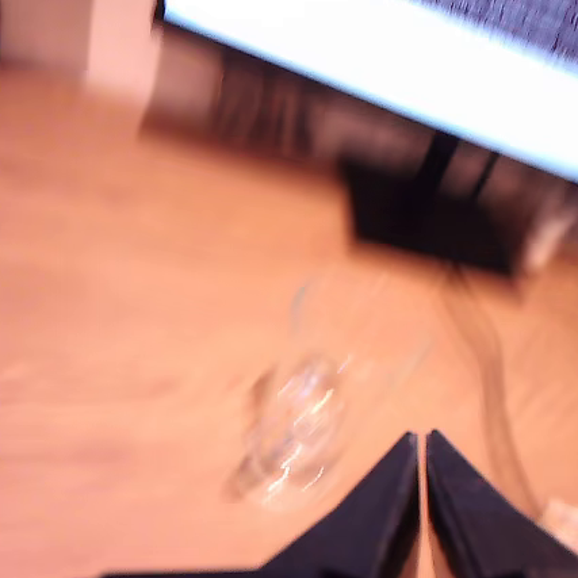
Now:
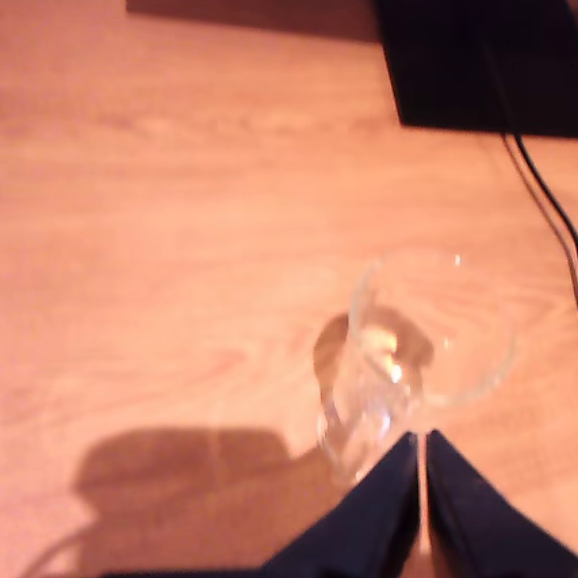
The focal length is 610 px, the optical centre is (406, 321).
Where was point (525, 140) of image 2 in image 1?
[452, 279]
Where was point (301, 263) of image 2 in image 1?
[249, 325]
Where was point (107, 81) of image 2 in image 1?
[111, 172]
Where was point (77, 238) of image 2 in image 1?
[56, 271]
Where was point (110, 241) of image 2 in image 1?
[84, 278]
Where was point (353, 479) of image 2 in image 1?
[268, 502]
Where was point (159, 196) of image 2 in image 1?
[135, 255]
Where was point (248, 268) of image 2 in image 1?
[202, 320]
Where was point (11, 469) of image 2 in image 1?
out of view
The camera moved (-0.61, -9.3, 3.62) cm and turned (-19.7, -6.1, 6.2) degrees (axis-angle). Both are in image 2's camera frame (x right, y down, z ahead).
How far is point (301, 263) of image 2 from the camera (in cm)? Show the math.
Same point in image 1: (249, 325)
Lens distortion: small
Without the rotation = (249, 325) rotated by (19.7, 6.1, -6.2) degrees = (300, 124)
Shift in y = 124 - 263 = -139 px
Pixels from centre = 124 - 321 = -197 px
Depth = (focal length * move down - pixels from centre * move ahead) / shift = (610 * (-9.3) - (-197) * 3.62) / (-139) = (-5673 - (-713.14)) / (-139) = -4959.86 / (-139) = 35.7 cm
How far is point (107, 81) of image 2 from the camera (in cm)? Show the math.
Same point in image 1: (111, 172)
Lens distortion: small
Without the rotation = (111, 172) rotated by (19.7, 6.1, -6.2) degrees = (124, -31)
Shift in y = -31 - 81 = -112 px
Pixels from centre = -31 - 321 = -352 px
Depth = (focal length * move down - pixels from centre * move ahead) / shift = (610 * (-9.3) - (-352) * 3.62) / (-112) = (-5673 - (-1274.24)) / (-112) = -4398.76 / (-112) = 39.3 cm
